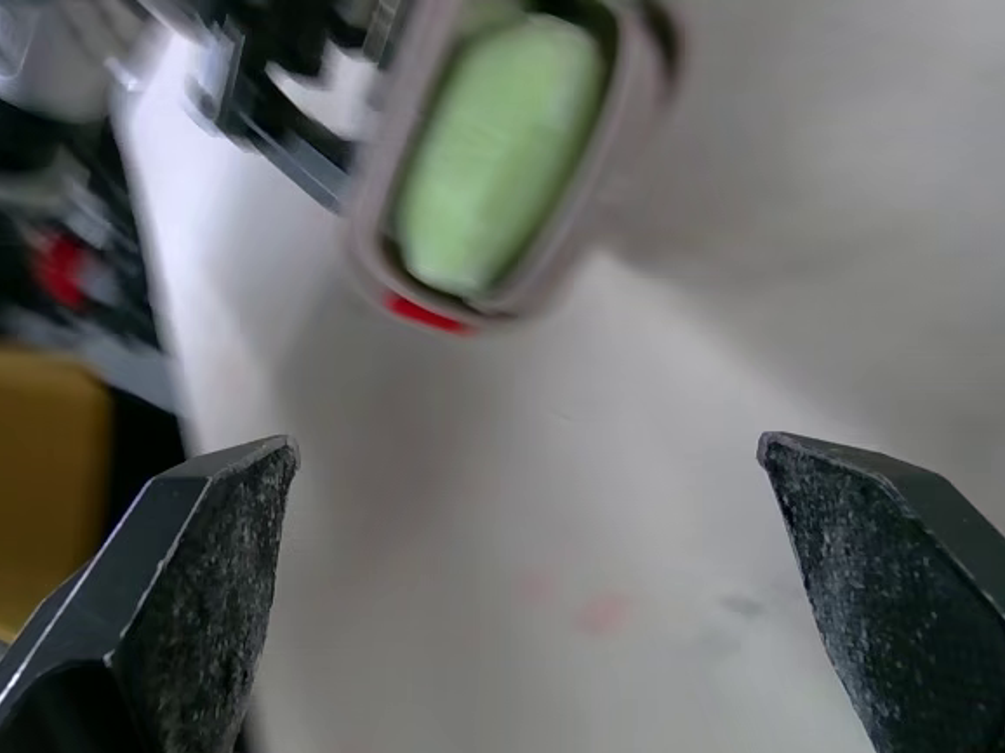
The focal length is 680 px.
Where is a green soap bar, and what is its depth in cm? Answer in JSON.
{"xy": [503, 139], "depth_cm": 10.4}
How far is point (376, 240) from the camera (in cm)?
11.6
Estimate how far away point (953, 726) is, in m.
0.063
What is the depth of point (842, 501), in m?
0.081
